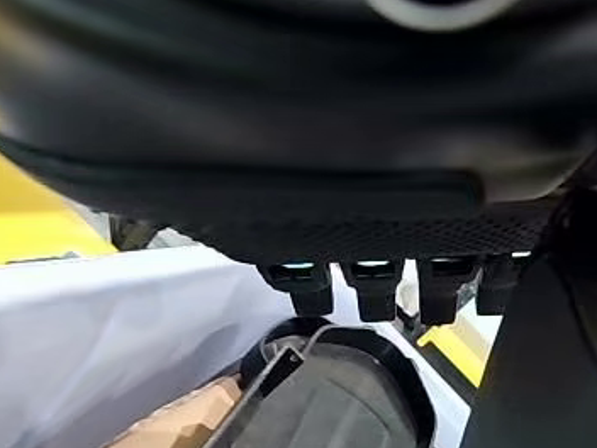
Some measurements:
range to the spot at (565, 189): 2.6 inches.
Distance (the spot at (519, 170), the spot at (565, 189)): 0.4 inches.
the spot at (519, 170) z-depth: 2.4 inches.
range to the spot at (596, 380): 2.2 inches.
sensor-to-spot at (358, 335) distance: 15.3 inches.
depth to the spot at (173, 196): 2.8 inches.
